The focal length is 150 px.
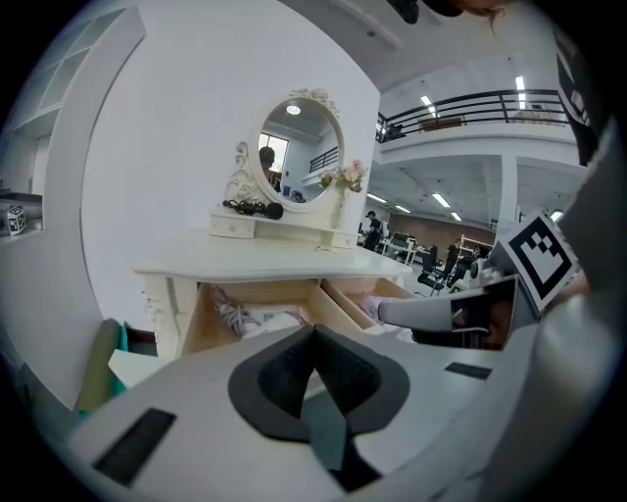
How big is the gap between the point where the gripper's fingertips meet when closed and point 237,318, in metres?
0.23

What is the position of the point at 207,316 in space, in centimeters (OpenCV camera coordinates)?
(-24.6, 16.3, 28.5)

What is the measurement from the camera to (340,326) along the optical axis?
298mm

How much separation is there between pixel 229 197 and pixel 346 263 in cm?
54.2

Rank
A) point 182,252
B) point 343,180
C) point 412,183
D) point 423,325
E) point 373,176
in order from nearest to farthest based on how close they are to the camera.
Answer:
1. point 423,325
2. point 182,252
3. point 343,180
4. point 412,183
5. point 373,176

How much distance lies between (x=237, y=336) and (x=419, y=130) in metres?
3.83

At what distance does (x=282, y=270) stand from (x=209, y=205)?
48.4 centimetres

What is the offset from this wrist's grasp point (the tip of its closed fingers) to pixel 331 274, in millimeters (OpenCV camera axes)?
(47, 22, 296)

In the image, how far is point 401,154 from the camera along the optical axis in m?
2.27

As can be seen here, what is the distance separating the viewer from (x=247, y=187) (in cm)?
58.4

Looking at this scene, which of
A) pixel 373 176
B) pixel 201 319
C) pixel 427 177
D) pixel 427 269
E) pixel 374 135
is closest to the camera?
pixel 201 319

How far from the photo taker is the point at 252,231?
552mm

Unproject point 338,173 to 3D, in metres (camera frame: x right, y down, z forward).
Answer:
(0.141, -0.395, 0.728)

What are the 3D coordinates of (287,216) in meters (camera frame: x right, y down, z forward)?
(-0.120, -0.152, 0.705)

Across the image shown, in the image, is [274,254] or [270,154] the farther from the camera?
[270,154]

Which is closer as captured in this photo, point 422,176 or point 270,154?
point 270,154

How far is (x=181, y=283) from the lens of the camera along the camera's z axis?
0.895ft

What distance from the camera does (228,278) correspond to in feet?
0.89

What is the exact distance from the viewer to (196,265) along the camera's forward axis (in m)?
0.26

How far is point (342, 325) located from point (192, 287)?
1.177 ft

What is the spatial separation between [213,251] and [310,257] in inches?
11.43

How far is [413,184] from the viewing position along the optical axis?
11.293 ft

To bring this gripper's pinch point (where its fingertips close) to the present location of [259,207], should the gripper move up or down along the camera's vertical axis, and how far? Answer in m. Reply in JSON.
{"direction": "up", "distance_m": 0.213}

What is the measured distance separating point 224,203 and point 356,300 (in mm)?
645

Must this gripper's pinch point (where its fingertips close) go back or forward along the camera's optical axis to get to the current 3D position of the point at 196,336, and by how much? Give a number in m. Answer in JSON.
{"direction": "forward", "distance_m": 0.089}

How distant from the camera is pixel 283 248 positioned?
523 millimetres

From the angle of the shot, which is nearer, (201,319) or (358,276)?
(201,319)
